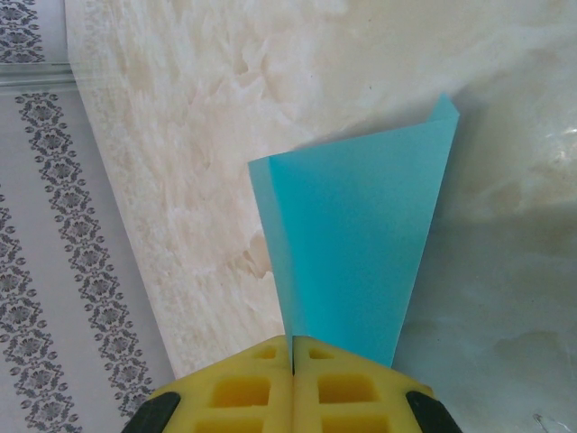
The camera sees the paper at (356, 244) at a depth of 13.4 centimetres.
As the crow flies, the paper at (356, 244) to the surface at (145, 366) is 69.4 centimetres.
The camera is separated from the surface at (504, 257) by 9.7 centimetres.
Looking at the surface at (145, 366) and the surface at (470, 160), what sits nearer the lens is the surface at (470, 160).
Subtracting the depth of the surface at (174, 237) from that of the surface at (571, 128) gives -30.2 centimetres.
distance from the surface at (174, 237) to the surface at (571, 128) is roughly 35.6 centimetres
